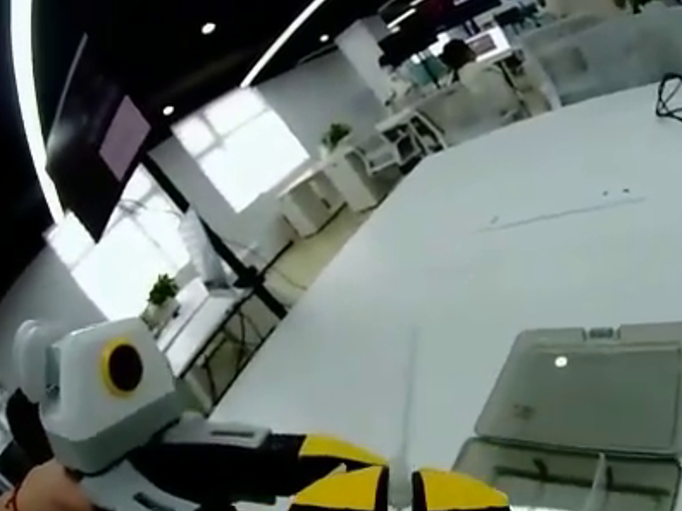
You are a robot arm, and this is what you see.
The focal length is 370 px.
<question>distance from camera to the surface at <303, 195>? (Unit: feet) Roughly is fine.</question>
<answer>about 17ft</answer>
<question>Depth reading at the surface at <279, 128>? (Unit: feet) Roughly is fine.</question>
<answer>about 19ft</answer>
<question>Determine whether the box at pixel <572, 496> is positioned at a distance of less than 0.26ft from the camera.</question>
<answer>no</answer>
<question>How distant is the surface at <303, 195> from the box at pixel <572, 496>? (Unit: feet) Roughly is fine.</question>
<answer>about 17ft</answer>
<question>Which is the far one, the surface at <446, 124> or the surface at <527, 346>?</question>
<answer>the surface at <446, 124></answer>
<question>camera to the surface at <365, 67> distance pls
(Unit: feet) Roughly is fine.</question>
<answer>about 18ft</answer>
<question>Measure the straight-line distance from the surface at <365, 67> to the surface at <651, 178>. (Unit: feet) Roughly is fine.</question>
<answer>about 20ft</answer>
